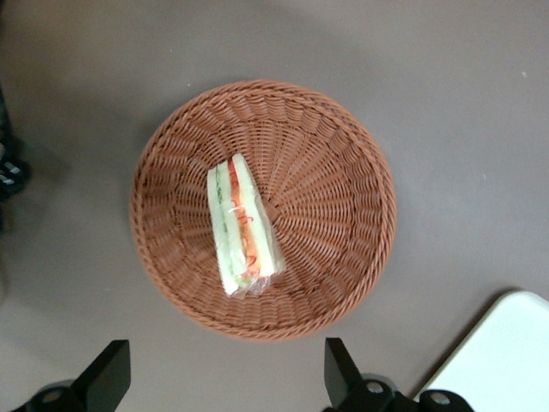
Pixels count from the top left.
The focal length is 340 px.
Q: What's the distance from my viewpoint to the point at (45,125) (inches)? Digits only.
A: 16.3
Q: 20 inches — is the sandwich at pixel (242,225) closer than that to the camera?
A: Yes
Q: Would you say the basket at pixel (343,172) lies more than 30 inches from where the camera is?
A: No
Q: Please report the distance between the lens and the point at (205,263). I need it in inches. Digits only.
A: 16.8
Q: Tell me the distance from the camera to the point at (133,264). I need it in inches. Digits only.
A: 17.5
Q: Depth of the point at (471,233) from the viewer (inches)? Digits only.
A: 16.5
